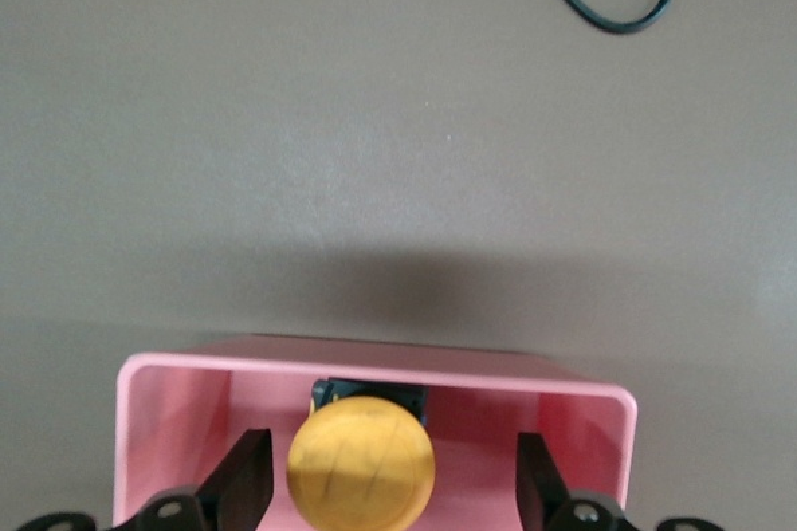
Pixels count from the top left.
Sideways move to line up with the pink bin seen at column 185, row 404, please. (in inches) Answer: 2.8 in to the left.
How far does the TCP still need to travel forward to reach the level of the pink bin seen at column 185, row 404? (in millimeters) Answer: 11 mm.
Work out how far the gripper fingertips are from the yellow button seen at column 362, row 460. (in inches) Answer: 1.4 in.
